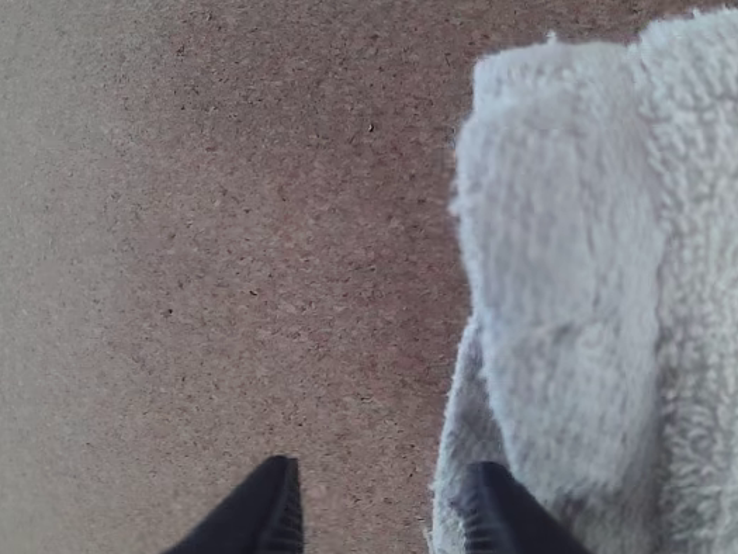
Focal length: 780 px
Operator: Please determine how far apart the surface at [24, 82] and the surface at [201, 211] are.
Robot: Around 3.6 inches
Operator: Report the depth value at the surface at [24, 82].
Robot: Around 8.2 inches
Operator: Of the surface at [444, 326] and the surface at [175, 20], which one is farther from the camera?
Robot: The surface at [175, 20]
